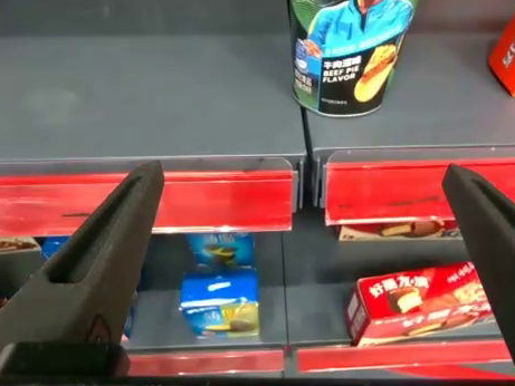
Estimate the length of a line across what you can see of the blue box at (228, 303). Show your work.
True size ≈ 9.1 cm
Endpoints: (180, 305), (257, 302)
Size in pixels = sqrt((257 - 180)^2 + (305 - 302)^2) = 77 px
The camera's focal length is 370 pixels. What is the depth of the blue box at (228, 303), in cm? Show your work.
Depth = focal length * true size / size in pixels = 370 * 9.1 / 77 = 43.7 cm
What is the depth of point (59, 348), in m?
0.06
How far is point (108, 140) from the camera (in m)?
0.22
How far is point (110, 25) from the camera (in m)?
0.31
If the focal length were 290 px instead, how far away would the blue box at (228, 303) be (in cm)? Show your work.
Depth = focal length * true size / size in pixels = 290 * 9.1 / 77 = 34.3 cm
